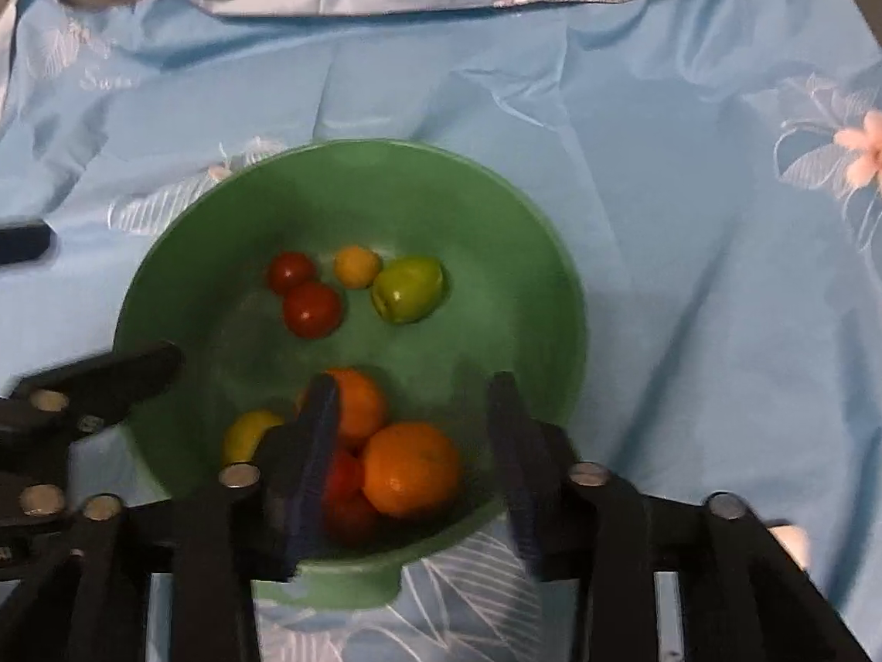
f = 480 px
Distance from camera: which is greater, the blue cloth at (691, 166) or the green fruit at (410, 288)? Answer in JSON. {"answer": "blue cloth"}
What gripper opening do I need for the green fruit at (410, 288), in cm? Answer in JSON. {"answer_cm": 4.2}
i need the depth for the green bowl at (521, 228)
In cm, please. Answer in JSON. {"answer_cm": 21.9}
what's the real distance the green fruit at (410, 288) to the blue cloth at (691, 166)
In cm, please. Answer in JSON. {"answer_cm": 26.6}
